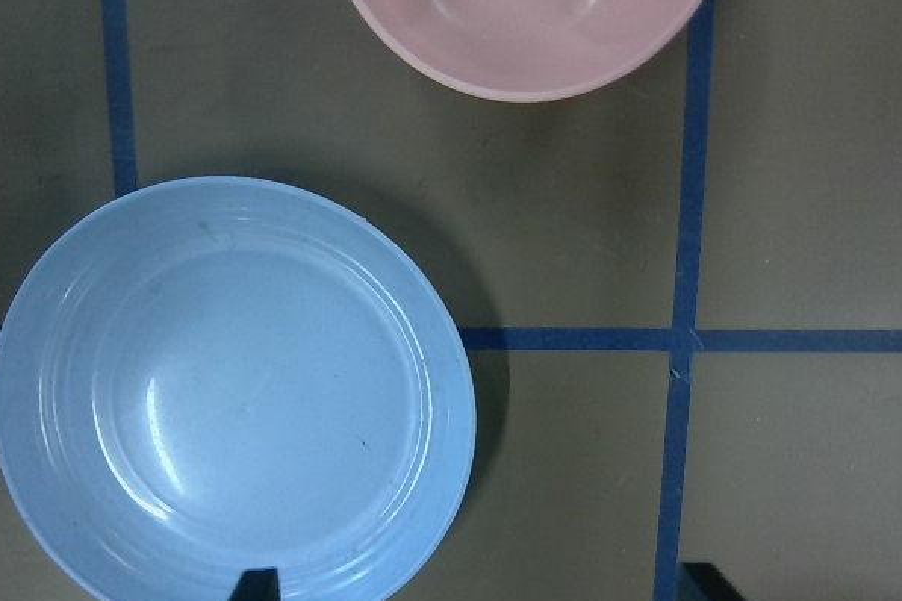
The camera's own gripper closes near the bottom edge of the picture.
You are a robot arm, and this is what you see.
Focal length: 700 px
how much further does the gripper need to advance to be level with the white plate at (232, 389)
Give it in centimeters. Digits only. 15.0
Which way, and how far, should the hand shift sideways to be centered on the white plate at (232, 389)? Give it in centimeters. 9.6 left
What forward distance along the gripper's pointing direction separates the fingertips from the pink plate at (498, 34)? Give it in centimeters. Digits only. 12.9
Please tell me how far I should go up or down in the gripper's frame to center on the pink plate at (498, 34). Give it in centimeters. 16.4 up
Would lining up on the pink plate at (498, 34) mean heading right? Yes
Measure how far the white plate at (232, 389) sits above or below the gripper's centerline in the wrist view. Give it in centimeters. 2.0 up
